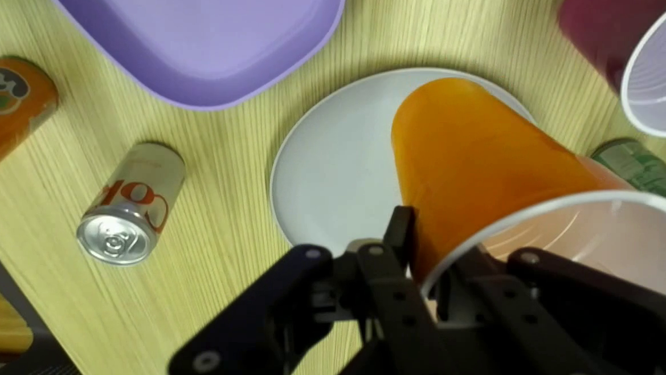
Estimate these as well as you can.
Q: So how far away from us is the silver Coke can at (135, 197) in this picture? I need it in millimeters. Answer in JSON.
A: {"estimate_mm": 320}
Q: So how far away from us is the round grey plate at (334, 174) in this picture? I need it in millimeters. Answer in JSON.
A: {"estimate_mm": 402}
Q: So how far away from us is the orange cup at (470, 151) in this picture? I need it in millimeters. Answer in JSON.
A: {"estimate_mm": 145}
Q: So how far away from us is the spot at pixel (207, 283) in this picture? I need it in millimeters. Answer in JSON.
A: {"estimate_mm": 495}
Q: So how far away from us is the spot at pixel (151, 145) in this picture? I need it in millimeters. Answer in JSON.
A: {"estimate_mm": 374}
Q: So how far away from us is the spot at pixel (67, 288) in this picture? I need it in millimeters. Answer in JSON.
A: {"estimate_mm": 502}
